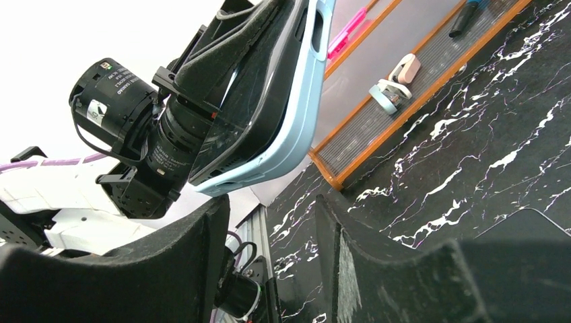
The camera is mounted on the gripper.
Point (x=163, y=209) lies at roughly 30.9 cm from the camera.
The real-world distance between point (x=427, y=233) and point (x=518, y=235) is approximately 8.7 cm.
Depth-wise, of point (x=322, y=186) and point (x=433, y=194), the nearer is point (x=433, y=194).
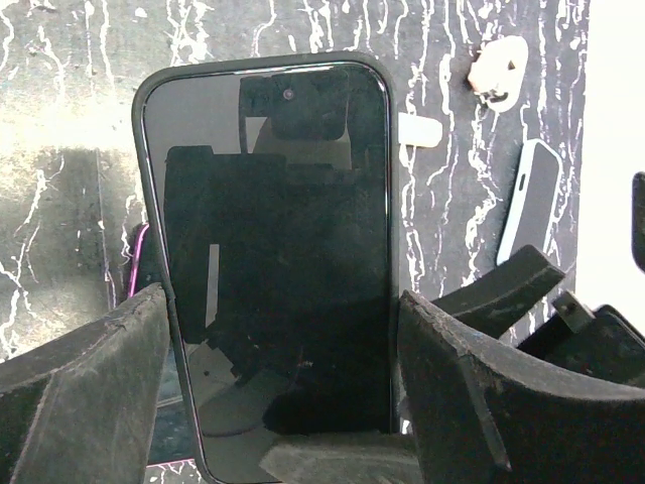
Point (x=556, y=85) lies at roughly 53.2 cm from the camera.
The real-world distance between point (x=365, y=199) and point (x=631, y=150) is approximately 60.0 cm.
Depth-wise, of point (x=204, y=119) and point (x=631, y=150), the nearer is point (x=204, y=119).
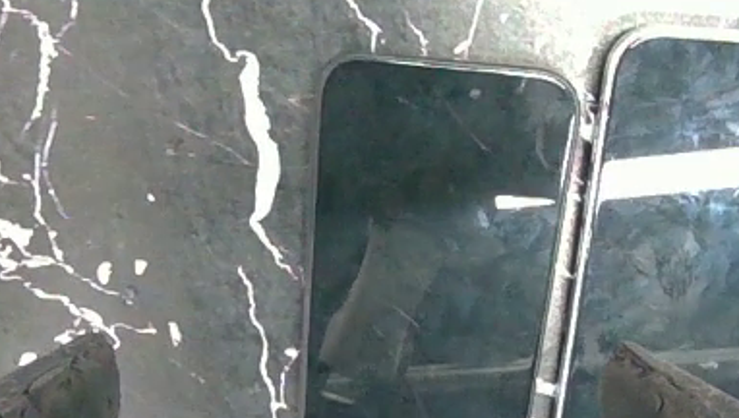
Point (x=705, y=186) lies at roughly 23.4 cm from the camera.
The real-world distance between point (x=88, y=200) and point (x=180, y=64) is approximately 5.1 cm.
